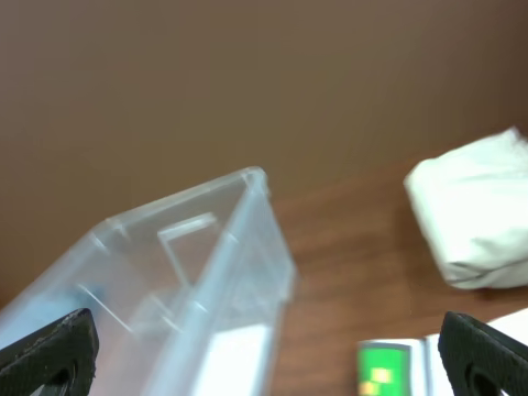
Is the cloth at (x=524, y=209) rightward of where the gripper currently is? yes
